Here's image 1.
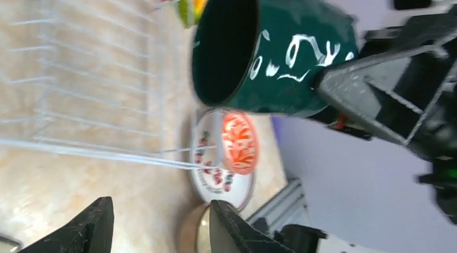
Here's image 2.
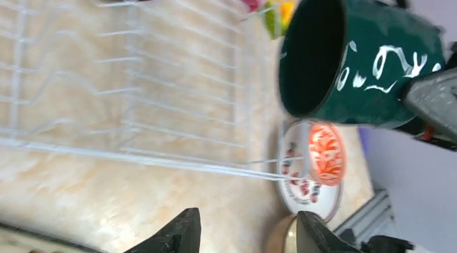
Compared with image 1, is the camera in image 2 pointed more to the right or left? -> left
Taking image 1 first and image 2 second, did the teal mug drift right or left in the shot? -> right
